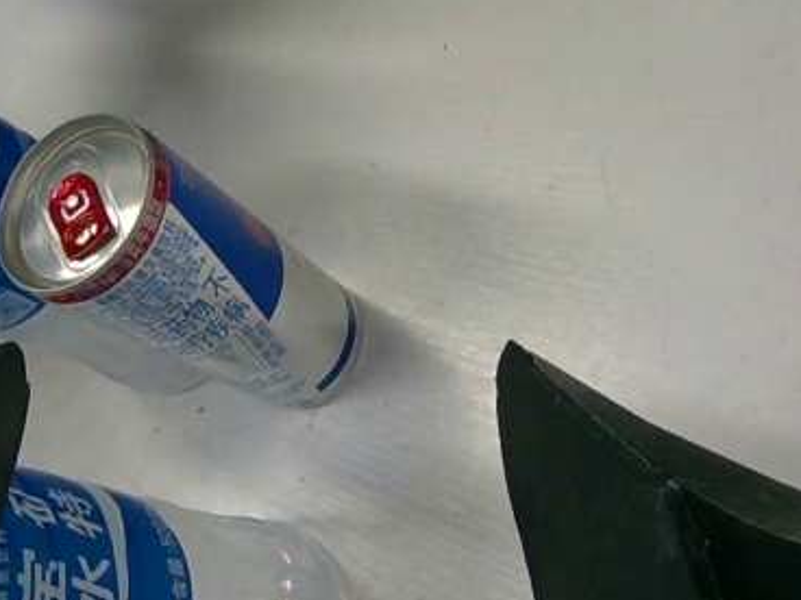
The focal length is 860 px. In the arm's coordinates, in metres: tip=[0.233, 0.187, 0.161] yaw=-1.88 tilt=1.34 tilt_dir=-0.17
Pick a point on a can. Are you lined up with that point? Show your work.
Can: at (118, 233)
Spot straight below the gripper: (517, 496)
Gap right in the image ≈ -0.054 m
Gap up in the image ≈ 0.049 m
Image right, in the arm's axes = (cos(yaw), sin(yaw)) = (cos(-1.88), sin(-1.88)) = (-0.304, -0.953)
Image up, in the arm's axes = (-sin(yaw), cos(yaw)) = (0.953, -0.304)
Move = gap right × image right + gap up × image up = -0.054 × (-0.304, -0.953) + 0.049 × (0.953, -0.304) = (0.063, 0.037) m
New position = tip + move = (0.233, 0.187) + (0.063, 0.037) = (0.296, 0.224) m
Length of the move = √(0.063² + 0.037²) = 0.073 m
Lined up (within 0.02 m)? 0.073 ≥ 0.02, so no
